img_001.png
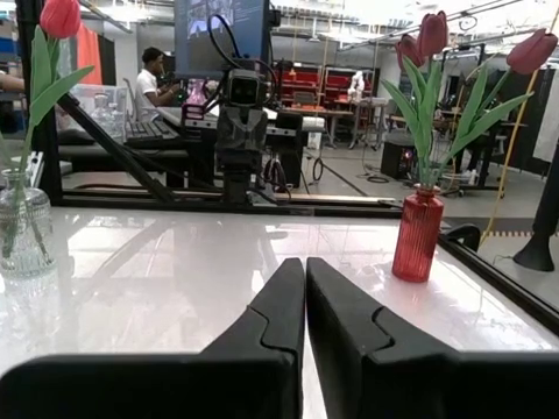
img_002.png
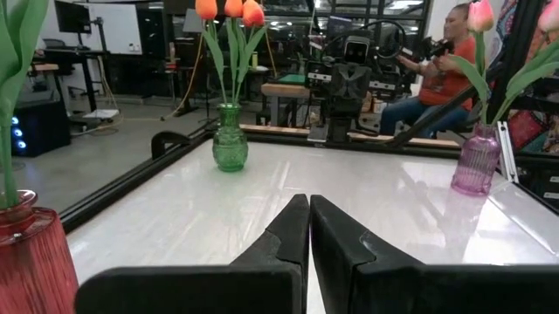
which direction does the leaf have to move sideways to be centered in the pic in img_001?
right
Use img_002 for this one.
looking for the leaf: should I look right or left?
right
